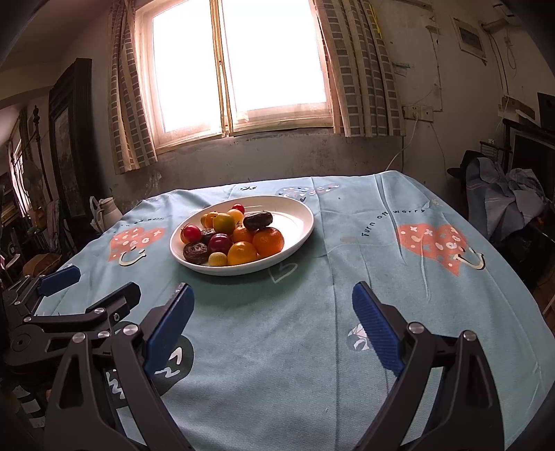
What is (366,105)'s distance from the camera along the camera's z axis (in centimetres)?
72.8

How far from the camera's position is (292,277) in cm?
27.5

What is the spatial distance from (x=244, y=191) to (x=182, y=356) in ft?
1.615

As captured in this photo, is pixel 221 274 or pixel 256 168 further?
pixel 256 168

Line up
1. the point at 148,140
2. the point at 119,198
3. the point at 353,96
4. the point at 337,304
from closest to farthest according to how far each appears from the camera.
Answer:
the point at 337,304, the point at 353,96, the point at 148,140, the point at 119,198

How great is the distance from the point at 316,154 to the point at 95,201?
1389 millimetres

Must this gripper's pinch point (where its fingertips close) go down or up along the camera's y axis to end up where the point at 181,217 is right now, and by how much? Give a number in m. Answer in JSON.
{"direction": "up", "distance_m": 0.059}

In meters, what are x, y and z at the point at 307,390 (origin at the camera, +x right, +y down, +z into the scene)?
(0.027, 0.135, 0.136)

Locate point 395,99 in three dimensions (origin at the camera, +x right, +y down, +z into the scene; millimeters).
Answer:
(532, -563, 706)

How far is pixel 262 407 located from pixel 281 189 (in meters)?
0.520

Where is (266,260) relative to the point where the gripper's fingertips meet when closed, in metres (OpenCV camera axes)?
(-0.011, 0.006, 0.138)

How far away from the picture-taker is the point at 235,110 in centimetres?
98.7

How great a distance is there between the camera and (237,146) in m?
1.074

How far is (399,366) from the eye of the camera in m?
0.052

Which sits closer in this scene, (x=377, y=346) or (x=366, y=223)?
(x=377, y=346)

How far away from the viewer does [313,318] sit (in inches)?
8.31

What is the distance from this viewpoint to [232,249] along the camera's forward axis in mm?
290

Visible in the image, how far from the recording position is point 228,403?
0.133 metres

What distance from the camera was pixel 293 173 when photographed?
111.0 cm

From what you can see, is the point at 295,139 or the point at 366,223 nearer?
the point at 366,223

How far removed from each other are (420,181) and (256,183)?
93.6 centimetres

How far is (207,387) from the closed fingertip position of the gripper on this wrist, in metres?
0.125

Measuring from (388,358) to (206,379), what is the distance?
171 millimetres

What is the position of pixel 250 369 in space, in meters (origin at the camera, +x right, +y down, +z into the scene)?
(-0.022, 0.132, 0.166)

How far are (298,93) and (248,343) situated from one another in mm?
1108

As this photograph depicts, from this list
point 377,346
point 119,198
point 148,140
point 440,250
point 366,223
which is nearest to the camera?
point 377,346

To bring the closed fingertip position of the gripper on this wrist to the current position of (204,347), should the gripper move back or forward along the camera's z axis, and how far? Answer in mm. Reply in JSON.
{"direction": "forward", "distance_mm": 65}
